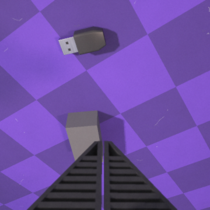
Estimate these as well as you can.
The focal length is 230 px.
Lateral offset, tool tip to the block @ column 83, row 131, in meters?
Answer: Left: 0.02 m
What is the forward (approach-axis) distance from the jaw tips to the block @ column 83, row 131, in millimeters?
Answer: 86 mm
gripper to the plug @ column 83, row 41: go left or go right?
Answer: Left
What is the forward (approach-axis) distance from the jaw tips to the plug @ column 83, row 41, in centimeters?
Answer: 9 cm
